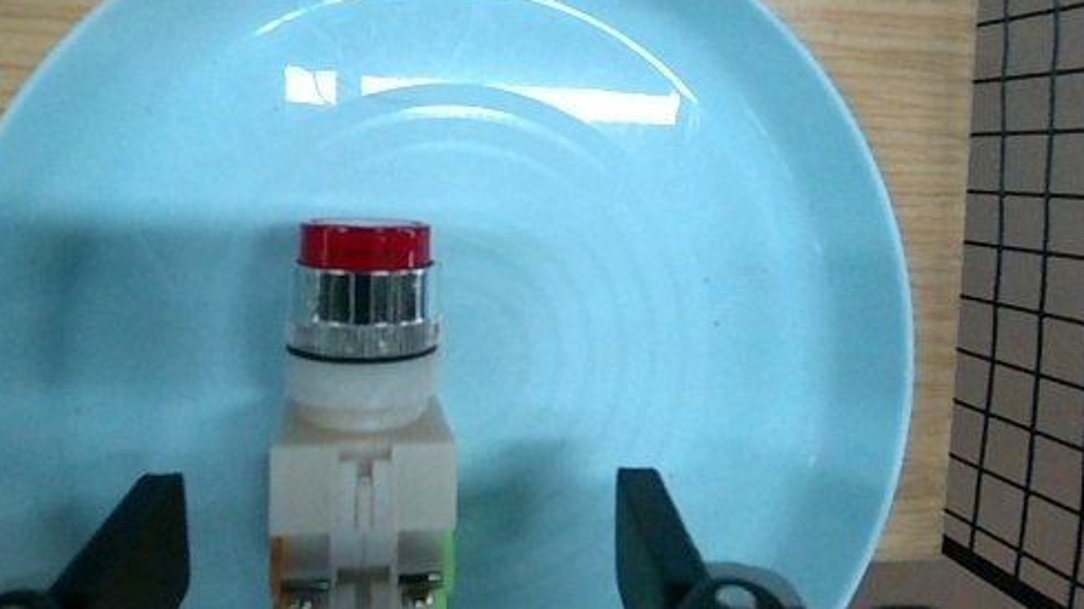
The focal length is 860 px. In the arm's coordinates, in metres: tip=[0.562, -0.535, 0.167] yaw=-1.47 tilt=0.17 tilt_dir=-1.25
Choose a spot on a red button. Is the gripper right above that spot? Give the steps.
Red button: at (365, 412)
Where the gripper would land: (403, 502)
Error right in the image ≈ -0.008 m
Error up in the image ≈ 0.022 m
Image right, in the arm's axes = (cos(yaw), sin(yaw)) = (cos(-1.47), sin(-1.47)) = (0.101, -0.995)
Image up, in the arm's axes = (-sin(yaw), cos(yaw)) = (0.995, 0.101)
Move = error right * image right + error up * image up = -0.008 * (0.101, -0.995) + 0.022 * (0.995, 0.101) = (0.021, 0.010) m
Goal = tip + move = (0.562, -0.535) + (0.021, 0.010) = (0.583, -0.525) m
Distance to move = sqrt(0.021^2 + 0.010^2) = 0.023 m
Lined up (within 0.02 m)? 0.023 >= 0.02, so no
